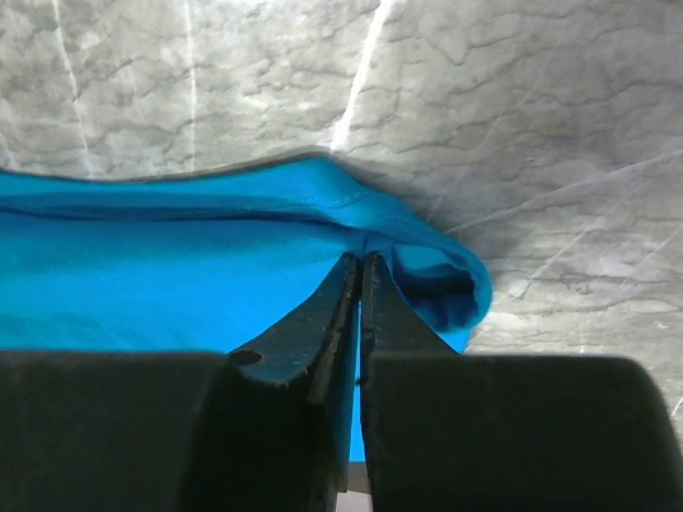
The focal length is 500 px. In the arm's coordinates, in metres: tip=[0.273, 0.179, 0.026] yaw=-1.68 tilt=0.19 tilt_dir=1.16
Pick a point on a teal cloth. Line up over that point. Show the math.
Teal cloth: at (185, 264)
Where the gripper would land: (367, 246)
Gap right in the picture ≈ -0.060 m
Gap up in the picture ≈ -0.013 m
Picture right, in the arm's axes = (cos(yaw), sin(yaw)) = (cos(-1.68), sin(-1.68)) = (-0.109, -0.994)
Picture up, in the arm's axes = (-sin(yaw), cos(yaw)) = (0.994, -0.109)
Move = gap right × picture right + gap up × picture up = -0.060 × (-0.109, -0.994) + (-0.013) × (0.994, -0.109) = (-0.006, 0.061) m
Goal = tip + move = (0.273, 0.179) + (-0.006, 0.061) = (0.267, 0.240) m
Length of the move = √((-0.006)² + 0.061²) = 0.061 m
Lined up to begin with (within 0.02 m)? 0.061 ≥ 0.02, so no
